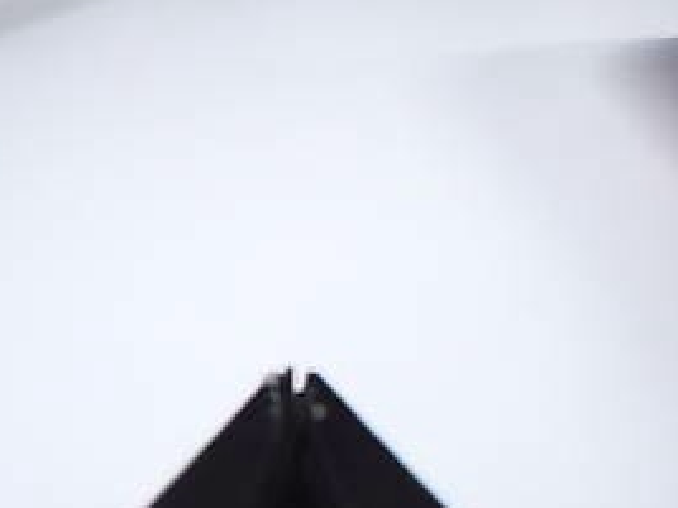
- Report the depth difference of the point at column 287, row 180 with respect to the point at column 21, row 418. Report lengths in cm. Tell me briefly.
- 8.6 cm, approximately.
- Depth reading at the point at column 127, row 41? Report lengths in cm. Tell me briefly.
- Approximately 43.5 cm.
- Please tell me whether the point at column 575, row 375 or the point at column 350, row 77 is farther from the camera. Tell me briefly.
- It would be the point at column 350, row 77.
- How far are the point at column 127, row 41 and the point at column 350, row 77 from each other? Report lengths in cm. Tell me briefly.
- Close to 8.9 cm.
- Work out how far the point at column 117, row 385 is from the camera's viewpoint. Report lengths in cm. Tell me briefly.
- Its depth is about 28.8 cm.
